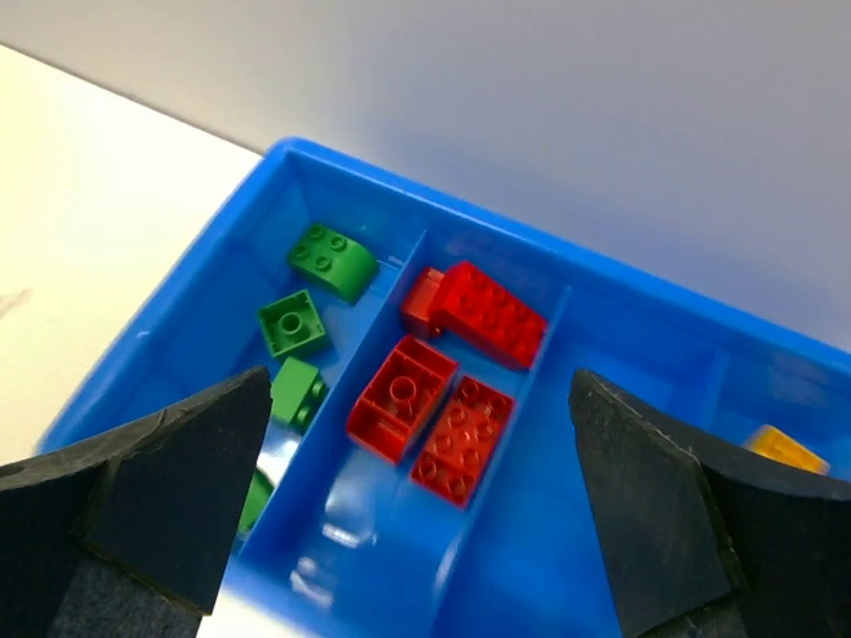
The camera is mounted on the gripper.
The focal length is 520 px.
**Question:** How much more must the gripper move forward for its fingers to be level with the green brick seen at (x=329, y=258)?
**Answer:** about 14.5 centimetres

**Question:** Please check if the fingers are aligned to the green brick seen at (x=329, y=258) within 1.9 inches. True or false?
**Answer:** false

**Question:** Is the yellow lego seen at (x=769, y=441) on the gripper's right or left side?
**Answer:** right

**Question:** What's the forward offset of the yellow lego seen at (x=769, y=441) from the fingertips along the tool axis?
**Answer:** about 4.5 centimetres

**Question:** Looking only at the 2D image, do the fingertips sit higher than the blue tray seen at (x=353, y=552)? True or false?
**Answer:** true

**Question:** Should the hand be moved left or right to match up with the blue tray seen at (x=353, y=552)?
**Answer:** left

